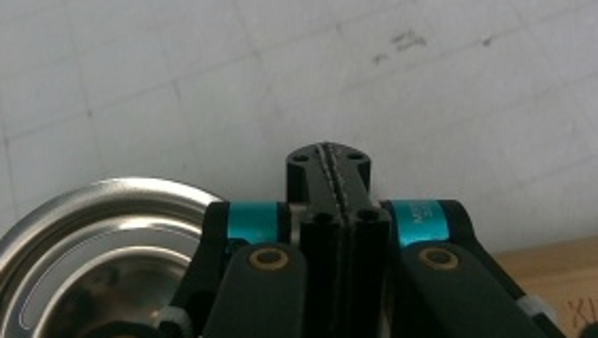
Input: Is the camera closer to the spot at pixel (337, 64) than to the steel bowl at pixel (77, 285)? Reply YES or NO.
Output: NO.
Input: Can you tell me which is farther away, the spot at pixel (71, 141) or the spot at pixel (388, 290)?
Output: The spot at pixel (71, 141).
Input: If I'm looking through this camera, how far away is the spot at pixel (324, 232)?
Output: About 7.2 centimetres.
Input: From this vantage point, how far off is the spot at pixel (579, 32)?
Output: About 12.6 centimetres.
Input: Find the distance between the spot at pixel (3, 181) and the camera.
Output: About 11.6 centimetres.
Input: Report the point-to-point distance between the steel bowl at pixel (77, 285) and the spot at pixel (71, 141).
Output: About 4.4 centimetres.
